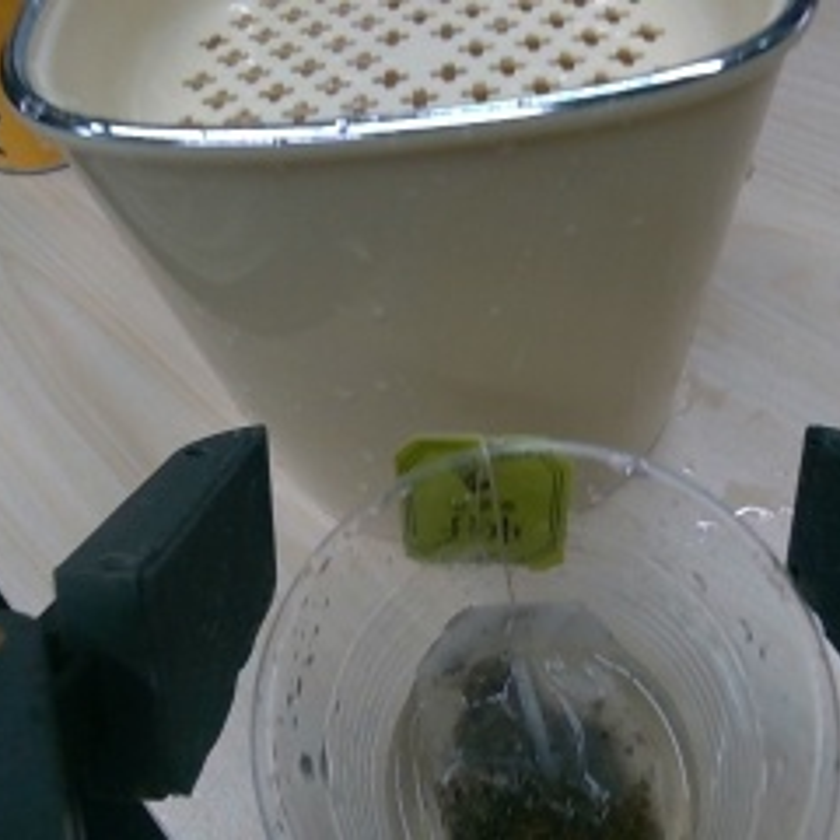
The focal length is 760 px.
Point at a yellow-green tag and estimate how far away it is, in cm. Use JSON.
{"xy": [463, 509], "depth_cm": 11.2}
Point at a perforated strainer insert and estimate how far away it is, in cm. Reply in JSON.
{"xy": [299, 61], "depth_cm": 17.0}
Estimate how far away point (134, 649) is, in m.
0.07
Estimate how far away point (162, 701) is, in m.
0.07
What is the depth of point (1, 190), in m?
0.33
